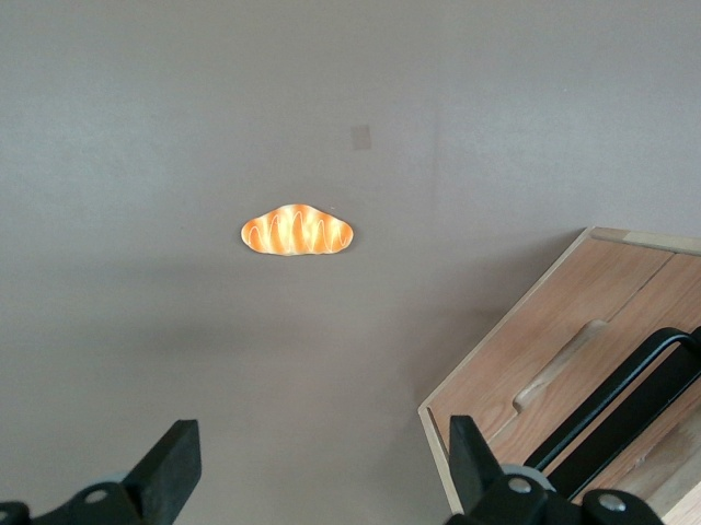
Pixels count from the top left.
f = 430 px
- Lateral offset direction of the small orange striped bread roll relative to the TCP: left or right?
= left
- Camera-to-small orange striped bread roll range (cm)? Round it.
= 50
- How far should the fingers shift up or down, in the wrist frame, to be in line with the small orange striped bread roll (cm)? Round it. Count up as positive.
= 4
